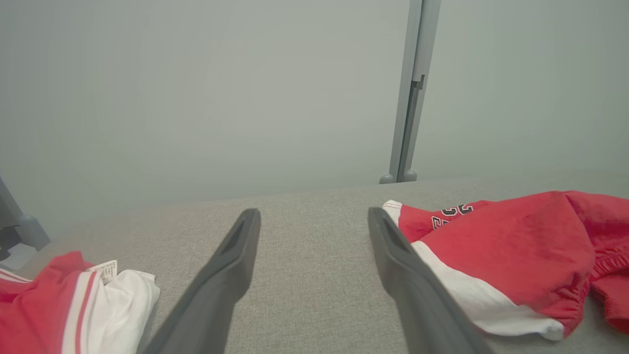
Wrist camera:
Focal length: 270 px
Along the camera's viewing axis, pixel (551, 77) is 71 cm out.
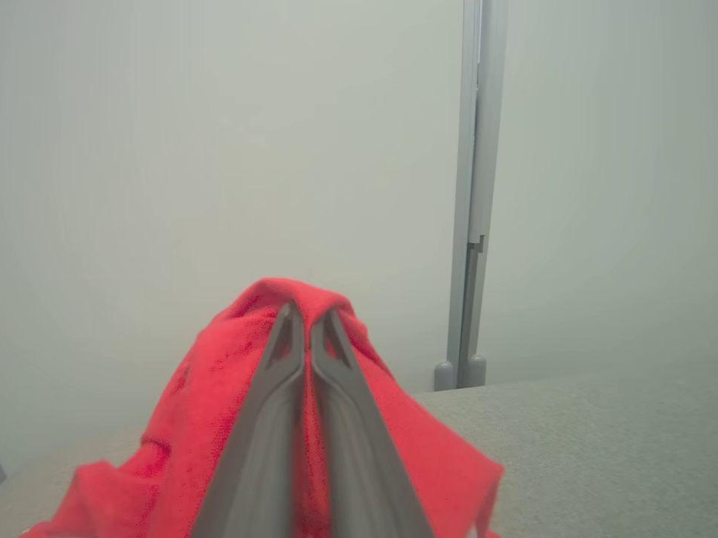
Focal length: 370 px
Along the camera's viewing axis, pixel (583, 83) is 69 cm out.
